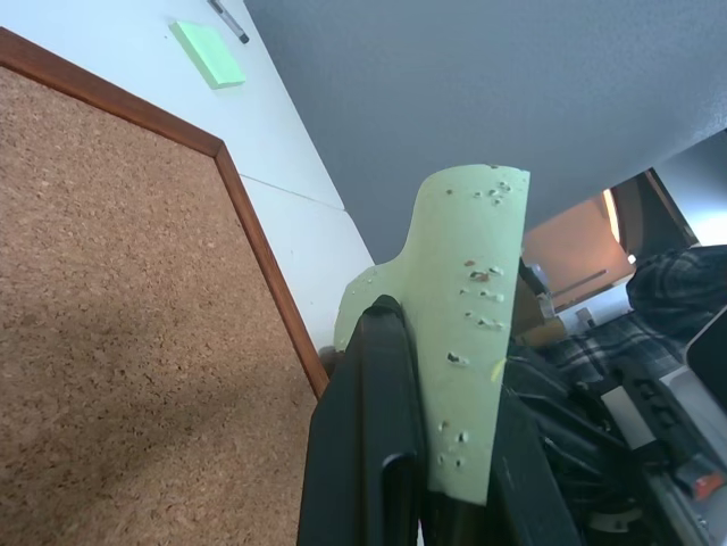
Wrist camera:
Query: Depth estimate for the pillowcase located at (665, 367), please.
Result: Pillowcase not found.
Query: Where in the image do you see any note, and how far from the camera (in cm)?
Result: (473, 319), 6.9 centimetres
